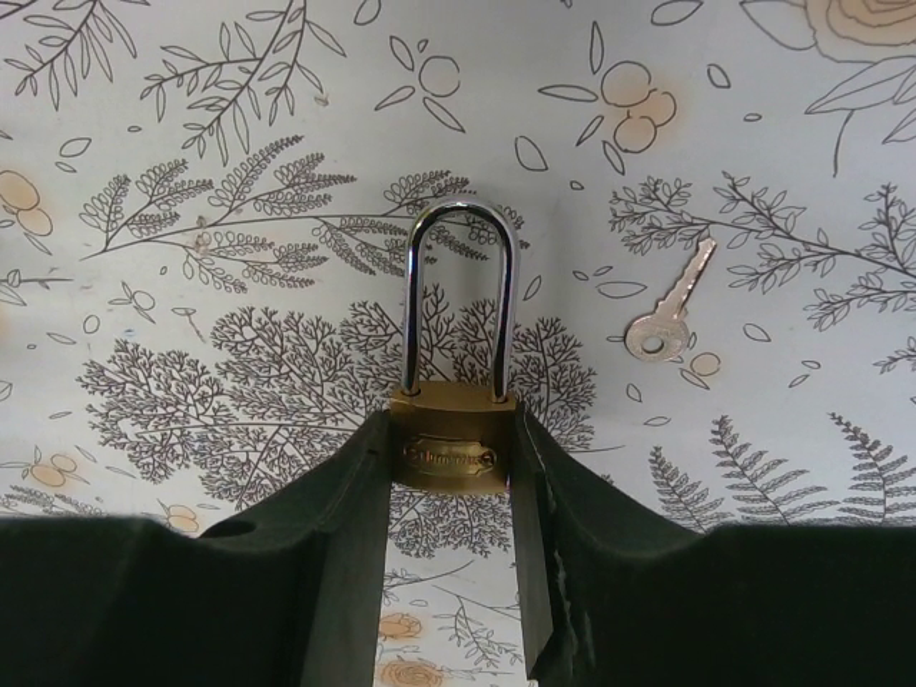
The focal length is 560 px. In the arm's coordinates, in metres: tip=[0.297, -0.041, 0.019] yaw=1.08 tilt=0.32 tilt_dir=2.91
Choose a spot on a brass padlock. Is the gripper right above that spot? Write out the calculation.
Brass padlock: at (452, 428)
Going straight down, the gripper lands at: (453, 422)
Error right in the image: about 0.001 m
Error up in the image: about 0.009 m
Image right, in the arm's axes = (cos(yaw), sin(yaw)) = (cos(1.08), sin(1.08)) = (0.471, 0.882)
Image up, in the arm's axes = (-sin(yaw), cos(yaw)) = (-0.882, 0.471)
Move = error right * image right + error up * image up = 0.001 * (0.471, 0.882) + 0.009 * (-0.882, 0.471) = (-0.007, 0.005) m
Target = tip + move = (0.297, -0.041) + (-0.007, 0.005) = (0.290, -0.036) m
Length of the move = sqrt((-0.007)^2 + 0.005^2) = 0.009 m
Lined up (within 0.02 m)? 0.009 < 0.02, so yes
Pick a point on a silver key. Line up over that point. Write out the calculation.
Silver key: at (656, 337)
Going straight down, the gripper lands at: (453, 422)
Error right in the image: about 0.049 m
Error up in the image: about 0.024 m
Image right, in the arm's axes = (cos(yaw), sin(yaw)) = (cos(1.08), sin(1.08)) = (0.471, 0.882)
Image up, in the arm's axes = (-sin(yaw), cos(yaw)) = (-0.882, 0.471)
Move = error right * image right + error up * image up = 0.049 * (0.471, 0.882) + 0.024 * (-0.882, 0.471) = (0.002, 0.055) m
Target = tip + move = (0.297, -0.041) + (0.002, 0.055) = (0.299, 0.014) m
Length of the move = sqrt(0.002^2 + 0.055^2) = 0.055 m
Lined up already (within 0.02 m)? 0.055 >= 0.02, so no
